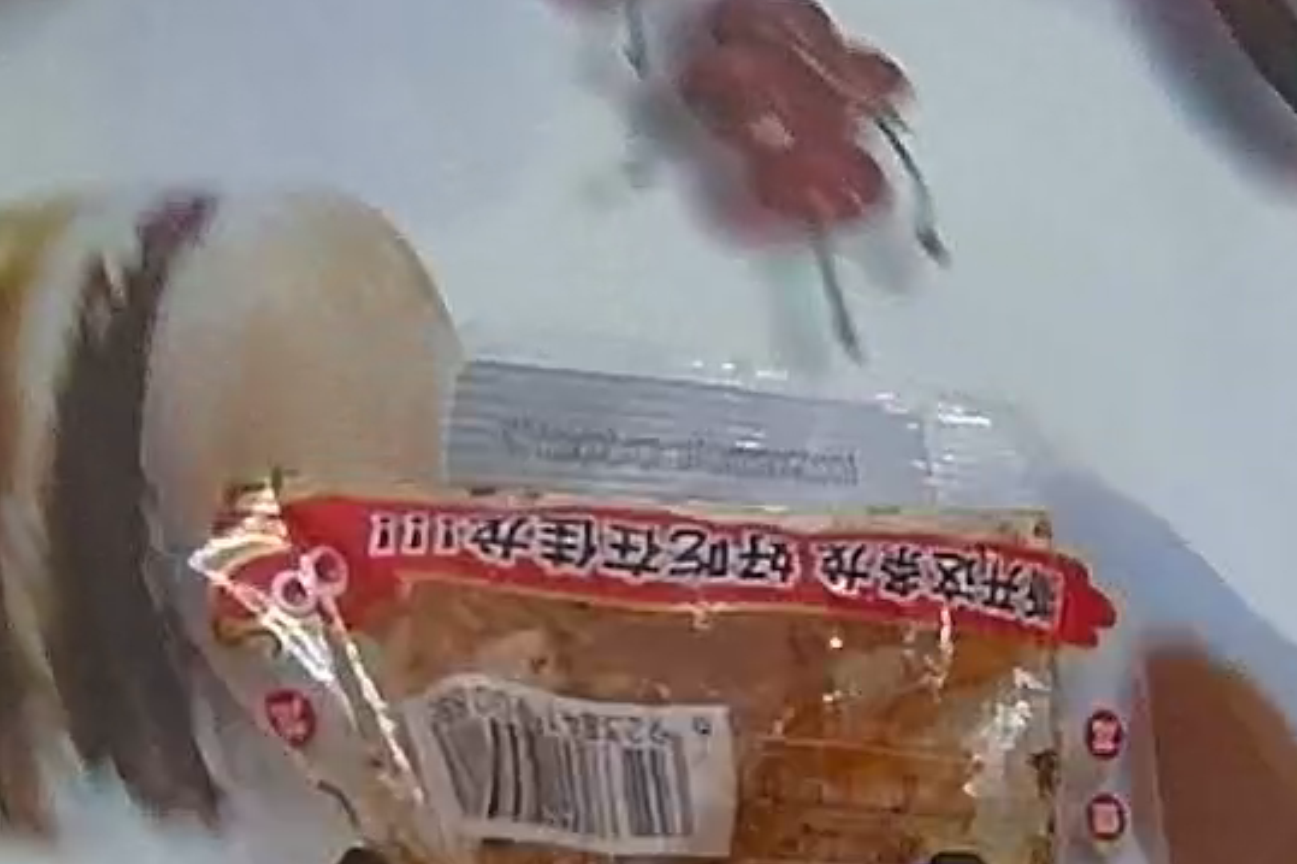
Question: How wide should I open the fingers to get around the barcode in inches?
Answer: 0.5in

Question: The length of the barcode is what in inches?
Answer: 1.0in

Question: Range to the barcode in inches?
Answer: 5.4in

